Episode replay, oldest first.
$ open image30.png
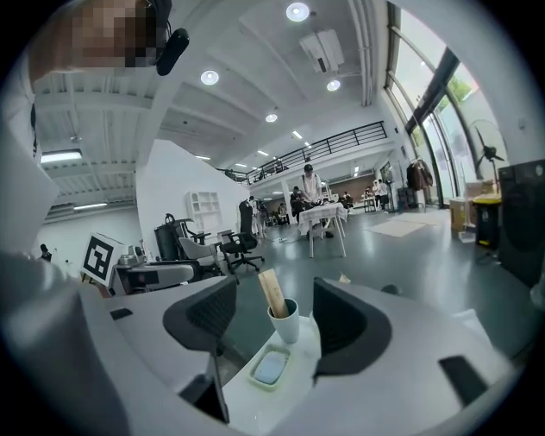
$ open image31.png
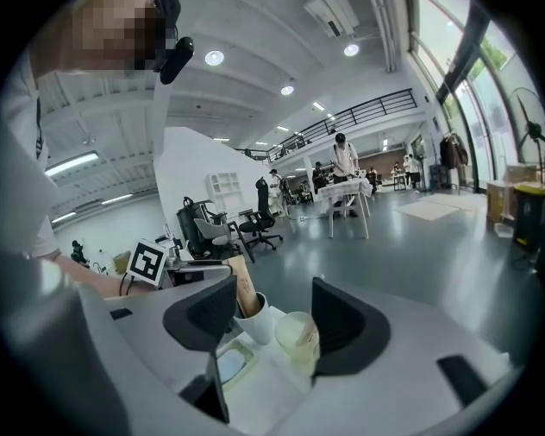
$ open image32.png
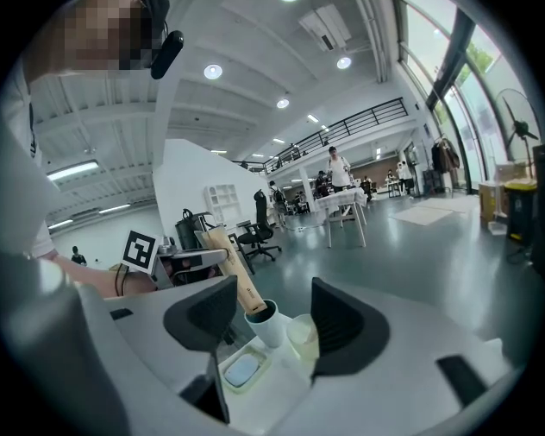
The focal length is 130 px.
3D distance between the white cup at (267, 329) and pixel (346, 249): 167 centimetres
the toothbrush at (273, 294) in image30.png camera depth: 31 centimetres
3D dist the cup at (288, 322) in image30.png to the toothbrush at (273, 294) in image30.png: 8 centimetres
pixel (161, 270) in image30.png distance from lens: 15 centimetres
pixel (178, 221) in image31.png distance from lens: 237 centimetres
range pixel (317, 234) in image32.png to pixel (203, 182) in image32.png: 342 centimetres
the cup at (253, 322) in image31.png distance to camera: 21 centimetres
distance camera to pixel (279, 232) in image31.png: 281 centimetres
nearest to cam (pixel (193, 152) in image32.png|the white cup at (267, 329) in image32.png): The white cup at (267, 329) in image32.png
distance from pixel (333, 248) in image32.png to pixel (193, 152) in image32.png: 447 centimetres
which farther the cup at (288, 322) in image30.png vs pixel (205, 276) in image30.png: Pixel (205, 276) in image30.png
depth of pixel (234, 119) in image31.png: 617 centimetres
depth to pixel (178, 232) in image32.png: 232 centimetres
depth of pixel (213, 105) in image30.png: 447 centimetres
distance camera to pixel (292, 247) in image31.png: 186 centimetres
